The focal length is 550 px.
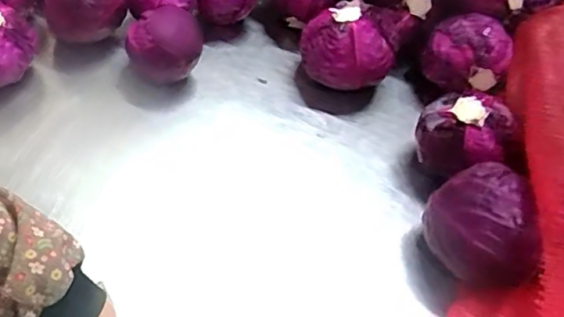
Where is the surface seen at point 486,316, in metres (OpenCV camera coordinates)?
(0.205, 0.162, 0.665)

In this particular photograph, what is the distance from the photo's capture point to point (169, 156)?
784 millimetres

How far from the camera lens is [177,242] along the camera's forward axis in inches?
28.42

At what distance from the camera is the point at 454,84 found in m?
0.883

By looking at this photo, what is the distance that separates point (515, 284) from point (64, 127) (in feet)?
1.937

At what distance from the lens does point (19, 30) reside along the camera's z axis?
0.726 m

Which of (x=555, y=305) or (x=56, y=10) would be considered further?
(x=56, y=10)

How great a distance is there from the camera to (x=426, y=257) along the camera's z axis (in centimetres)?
73.7

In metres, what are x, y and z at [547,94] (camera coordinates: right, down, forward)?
(0.306, -0.081, 0.742)

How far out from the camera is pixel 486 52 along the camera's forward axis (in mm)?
841

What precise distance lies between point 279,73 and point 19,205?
550 mm

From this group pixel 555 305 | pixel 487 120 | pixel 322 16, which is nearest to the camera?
pixel 555 305

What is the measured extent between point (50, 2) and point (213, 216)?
41.0 centimetres

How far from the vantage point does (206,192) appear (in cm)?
77.2

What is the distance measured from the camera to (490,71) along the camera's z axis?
841mm

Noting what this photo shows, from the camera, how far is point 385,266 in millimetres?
747

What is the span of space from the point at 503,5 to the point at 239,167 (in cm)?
45.7

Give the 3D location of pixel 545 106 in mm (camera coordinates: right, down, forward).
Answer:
(294, -64, 720)

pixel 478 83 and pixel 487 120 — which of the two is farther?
pixel 478 83

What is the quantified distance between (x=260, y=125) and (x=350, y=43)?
17.4 cm

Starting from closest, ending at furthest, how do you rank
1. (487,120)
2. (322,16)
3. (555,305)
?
(555,305)
(487,120)
(322,16)

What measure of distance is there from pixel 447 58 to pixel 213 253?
44.2cm
